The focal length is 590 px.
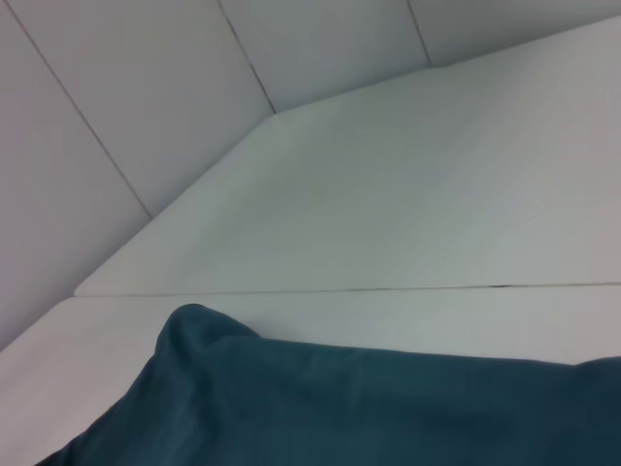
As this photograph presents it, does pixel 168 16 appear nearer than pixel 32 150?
No

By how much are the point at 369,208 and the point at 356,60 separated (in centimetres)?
50.2

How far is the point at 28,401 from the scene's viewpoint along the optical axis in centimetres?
66.6

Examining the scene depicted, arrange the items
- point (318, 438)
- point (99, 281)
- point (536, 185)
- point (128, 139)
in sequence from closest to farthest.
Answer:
point (318, 438)
point (536, 185)
point (99, 281)
point (128, 139)

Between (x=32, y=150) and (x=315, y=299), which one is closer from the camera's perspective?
(x=315, y=299)

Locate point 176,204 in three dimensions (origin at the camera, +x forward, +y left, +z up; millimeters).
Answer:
(1053, 250, 56)

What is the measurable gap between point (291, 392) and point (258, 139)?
31.64 inches

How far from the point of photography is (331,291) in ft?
1.821

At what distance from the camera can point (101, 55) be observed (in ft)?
3.292

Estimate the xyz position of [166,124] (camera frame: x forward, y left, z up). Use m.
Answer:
(1.093, 0.276, 0.205)

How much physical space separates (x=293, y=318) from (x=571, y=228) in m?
0.249

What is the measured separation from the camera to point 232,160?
1.121 meters

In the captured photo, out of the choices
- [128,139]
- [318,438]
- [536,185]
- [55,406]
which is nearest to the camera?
[318,438]

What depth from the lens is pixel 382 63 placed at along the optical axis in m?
1.050

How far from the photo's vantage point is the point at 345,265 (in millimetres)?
585

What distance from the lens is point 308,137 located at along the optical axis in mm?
1006

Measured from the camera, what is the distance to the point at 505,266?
1.530ft

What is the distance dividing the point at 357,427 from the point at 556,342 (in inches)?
5.42

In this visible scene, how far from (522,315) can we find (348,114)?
65.9 cm

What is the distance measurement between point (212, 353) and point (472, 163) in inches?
13.59

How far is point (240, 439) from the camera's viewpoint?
41.1 cm

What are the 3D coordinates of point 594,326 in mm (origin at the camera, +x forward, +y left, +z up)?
(375, -176, -57)

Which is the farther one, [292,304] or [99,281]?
[99,281]
